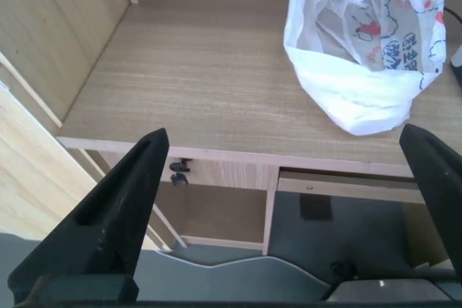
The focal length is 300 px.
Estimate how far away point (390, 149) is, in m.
0.414
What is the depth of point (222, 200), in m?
1.000
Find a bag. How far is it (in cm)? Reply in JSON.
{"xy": [365, 33], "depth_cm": 54.4}
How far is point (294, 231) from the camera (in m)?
1.060
